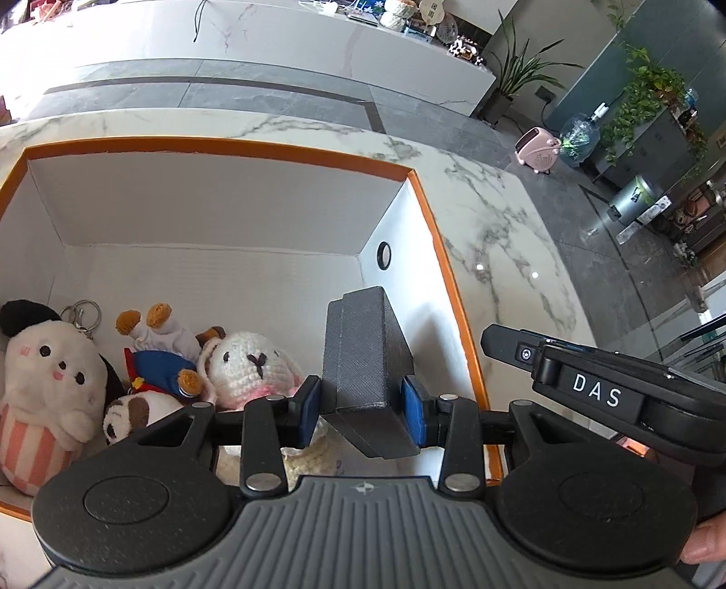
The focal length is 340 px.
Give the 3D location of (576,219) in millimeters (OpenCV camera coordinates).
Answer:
(1208, -474, 1607)

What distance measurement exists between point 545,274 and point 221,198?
1.431 feet

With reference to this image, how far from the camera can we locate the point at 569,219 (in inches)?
61.20

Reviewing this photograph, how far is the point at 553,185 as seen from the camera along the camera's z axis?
169.0 centimetres

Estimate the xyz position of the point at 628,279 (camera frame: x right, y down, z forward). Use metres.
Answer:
(1.617, -0.146, 1.607)

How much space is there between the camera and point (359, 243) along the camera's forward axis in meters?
0.309

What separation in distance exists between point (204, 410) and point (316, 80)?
1569 millimetres

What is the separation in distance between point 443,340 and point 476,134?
1.739 meters

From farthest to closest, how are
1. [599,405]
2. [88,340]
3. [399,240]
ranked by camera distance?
[399,240] → [88,340] → [599,405]

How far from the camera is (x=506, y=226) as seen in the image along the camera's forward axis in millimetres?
465

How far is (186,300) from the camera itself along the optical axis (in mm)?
244

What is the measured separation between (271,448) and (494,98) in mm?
2075

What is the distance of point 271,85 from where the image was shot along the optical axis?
1136 millimetres

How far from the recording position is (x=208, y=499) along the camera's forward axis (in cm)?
5.1

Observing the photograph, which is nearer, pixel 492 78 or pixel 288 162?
pixel 288 162

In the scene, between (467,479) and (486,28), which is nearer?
(467,479)

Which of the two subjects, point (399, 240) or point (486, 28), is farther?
point (486, 28)

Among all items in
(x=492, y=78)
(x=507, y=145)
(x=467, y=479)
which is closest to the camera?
(x=467, y=479)

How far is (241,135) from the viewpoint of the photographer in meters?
0.357

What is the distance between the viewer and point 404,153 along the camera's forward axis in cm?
45.4

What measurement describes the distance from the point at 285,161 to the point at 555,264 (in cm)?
44.9

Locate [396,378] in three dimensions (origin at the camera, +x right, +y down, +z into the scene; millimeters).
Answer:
(14, 32, 143)

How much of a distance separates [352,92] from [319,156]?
1395 millimetres
